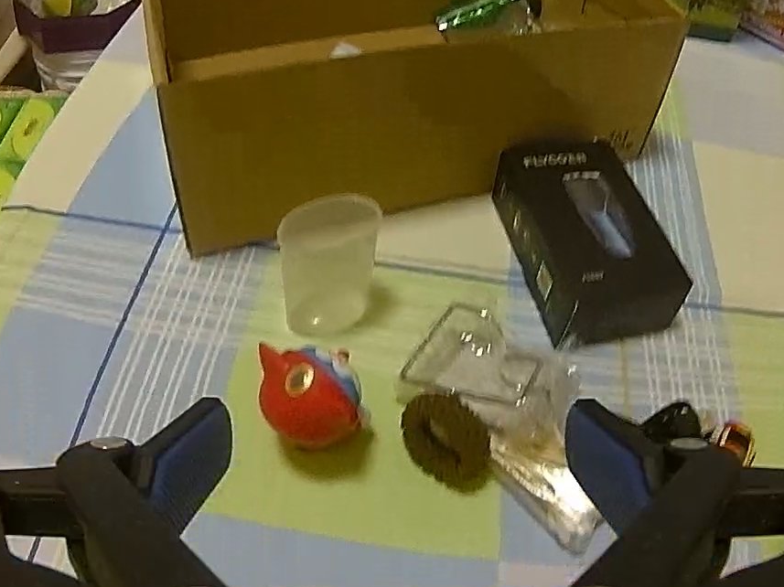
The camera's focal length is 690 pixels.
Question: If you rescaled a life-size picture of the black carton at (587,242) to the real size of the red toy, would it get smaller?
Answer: yes

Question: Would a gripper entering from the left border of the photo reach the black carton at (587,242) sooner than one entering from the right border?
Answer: no

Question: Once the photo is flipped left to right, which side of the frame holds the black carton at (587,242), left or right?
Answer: left

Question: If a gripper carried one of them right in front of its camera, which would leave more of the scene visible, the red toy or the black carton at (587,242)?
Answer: the red toy

